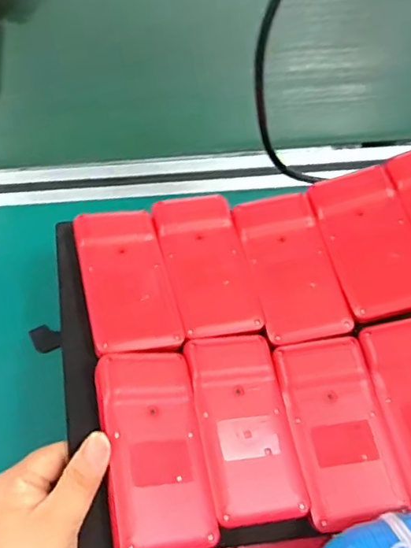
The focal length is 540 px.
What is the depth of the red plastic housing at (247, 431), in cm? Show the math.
Edges: (228, 337), (265, 522)
Physical size ≈ 12.4 cm
Size in the image = √((265 − 228)² + (522 − 337)²) = 189 px
Distance from the camera = focal length × physical size ÷ size in the image = 540 × 12.4 ÷ 189 = 35.4 cm
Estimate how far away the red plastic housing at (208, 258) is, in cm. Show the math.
Edges: (186, 198), (228, 335)
Physical size ≈ 10.7 cm
Size in the image = √((228 − 186)² + (335 − 198)²) = 143 px
Distance from the camera = focal length × physical size ÷ size in the image = 540 × 10.7 ÷ 143 = 40.4 cm
